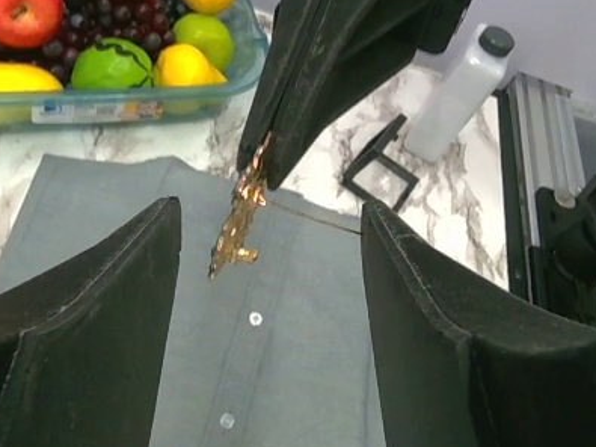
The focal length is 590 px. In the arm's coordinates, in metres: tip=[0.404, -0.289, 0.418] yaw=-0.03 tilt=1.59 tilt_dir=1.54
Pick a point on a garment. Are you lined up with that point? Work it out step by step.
Garment: at (267, 408)
Where the gripper would land, going straight down: (260, 231)
Gap right in the picture ≈ 0.084 m
Gap up in the picture ≈ 0.070 m (measured parallel to the ground, though from here the point appears below the landing spot)
Picture right, in the arm's axes = (cos(yaw), sin(yaw)) = (cos(-0.03), sin(-0.03)) = (1.000, -0.030)
Picture up, in the arm's axes = (-sin(yaw), cos(yaw)) = (0.030, 1.000)
Move = gap right × picture right + gap up × picture up = 0.084 × (1.000, -0.030) + 0.070 × (0.030, 1.000) = (0.086, 0.067) m
Target = tip + move = (0.404, -0.289) + (0.086, 0.067) = (0.490, -0.222) m
Length of the move = √(0.086² + 0.067²) = 0.109 m
Lined up (within 0.02 m)? 0.109 ≥ 0.02, so no
